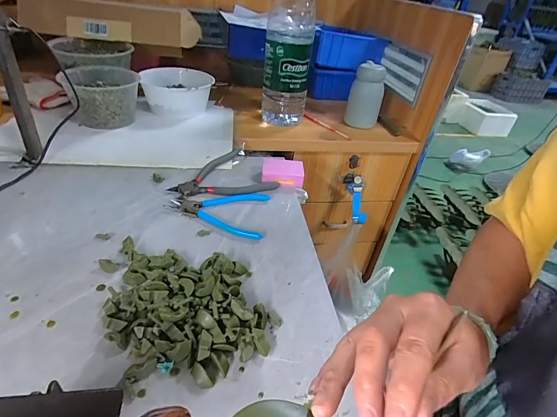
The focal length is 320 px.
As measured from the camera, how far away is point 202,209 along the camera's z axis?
1.595 ft

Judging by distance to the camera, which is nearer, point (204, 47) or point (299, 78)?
point (299, 78)

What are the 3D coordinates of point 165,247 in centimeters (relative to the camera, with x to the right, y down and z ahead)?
(-14.9, 5.2, 42.2)

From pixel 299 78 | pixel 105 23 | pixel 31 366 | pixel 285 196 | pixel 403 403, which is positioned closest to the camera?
pixel 403 403

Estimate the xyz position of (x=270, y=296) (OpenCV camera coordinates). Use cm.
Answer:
(-0.9, 10.2, 37.1)

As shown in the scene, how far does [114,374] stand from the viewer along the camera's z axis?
289 mm

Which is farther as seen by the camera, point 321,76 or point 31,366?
point 321,76

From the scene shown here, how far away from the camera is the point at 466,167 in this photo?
229.3cm

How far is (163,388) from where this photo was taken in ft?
0.931

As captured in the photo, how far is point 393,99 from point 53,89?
84.5 cm

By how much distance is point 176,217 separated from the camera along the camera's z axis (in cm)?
47.5

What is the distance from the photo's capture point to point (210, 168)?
22.83 inches

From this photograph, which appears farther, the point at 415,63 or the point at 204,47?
the point at 204,47

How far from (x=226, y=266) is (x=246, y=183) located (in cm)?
20.7

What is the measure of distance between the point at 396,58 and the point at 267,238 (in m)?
0.718

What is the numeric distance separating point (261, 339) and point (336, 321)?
0.089 m

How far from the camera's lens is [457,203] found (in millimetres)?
1694

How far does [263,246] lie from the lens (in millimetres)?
437

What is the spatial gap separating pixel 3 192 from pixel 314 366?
1.683 feet

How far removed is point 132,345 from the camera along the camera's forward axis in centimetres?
30.8

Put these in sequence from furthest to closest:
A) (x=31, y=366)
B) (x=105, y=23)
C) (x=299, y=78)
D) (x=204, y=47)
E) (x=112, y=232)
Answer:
(x=204, y=47), (x=105, y=23), (x=299, y=78), (x=112, y=232), (x=31, y=366)

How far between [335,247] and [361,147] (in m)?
0.323

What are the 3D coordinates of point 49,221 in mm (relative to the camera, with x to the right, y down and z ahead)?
(-318, 18, 446)
